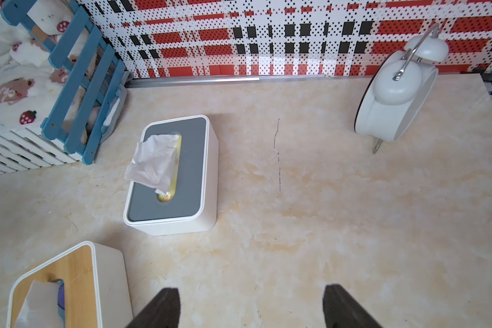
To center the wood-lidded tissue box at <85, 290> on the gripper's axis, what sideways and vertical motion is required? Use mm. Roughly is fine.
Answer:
212 mm to the left / 150 mm down
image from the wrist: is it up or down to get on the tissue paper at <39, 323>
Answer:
Down
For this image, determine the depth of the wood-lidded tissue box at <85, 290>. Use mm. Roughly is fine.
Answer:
About 272 mm
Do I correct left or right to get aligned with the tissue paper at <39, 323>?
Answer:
Left
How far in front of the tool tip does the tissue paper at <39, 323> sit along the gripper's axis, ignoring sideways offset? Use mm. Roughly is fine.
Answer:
About 85 mm
